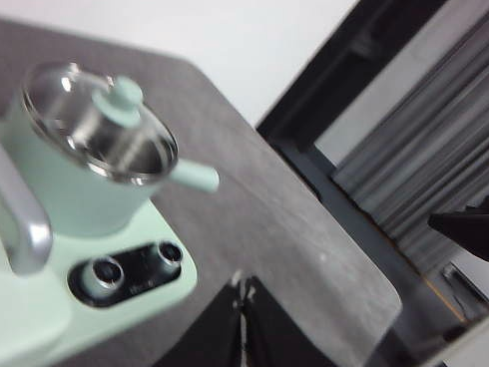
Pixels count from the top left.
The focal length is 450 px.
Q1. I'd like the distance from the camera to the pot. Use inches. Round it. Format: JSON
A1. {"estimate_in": 16}

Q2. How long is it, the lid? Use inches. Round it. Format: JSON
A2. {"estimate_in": 6}

